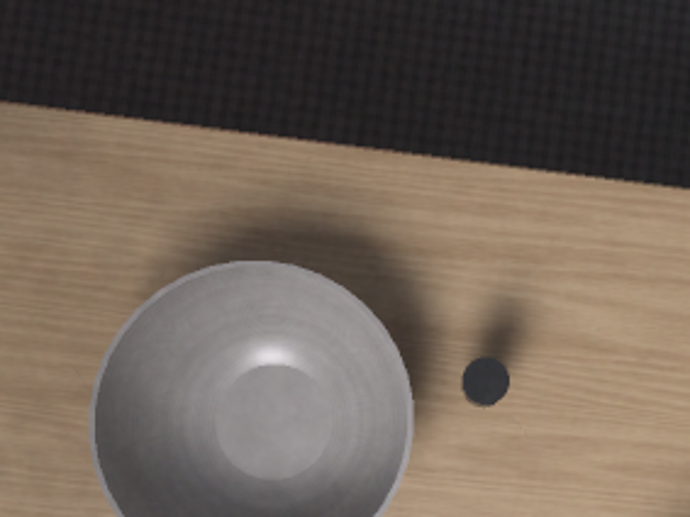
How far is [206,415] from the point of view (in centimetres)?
61.7

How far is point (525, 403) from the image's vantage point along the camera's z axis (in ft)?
1.98

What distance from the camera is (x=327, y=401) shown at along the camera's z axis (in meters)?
0.61

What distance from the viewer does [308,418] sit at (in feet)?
2.01

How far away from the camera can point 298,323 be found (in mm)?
609

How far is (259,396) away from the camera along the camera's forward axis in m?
0.62

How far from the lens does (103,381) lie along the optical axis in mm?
567

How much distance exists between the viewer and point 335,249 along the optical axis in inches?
24.81

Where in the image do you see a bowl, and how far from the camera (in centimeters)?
(249, 423), 61.5 centimeters
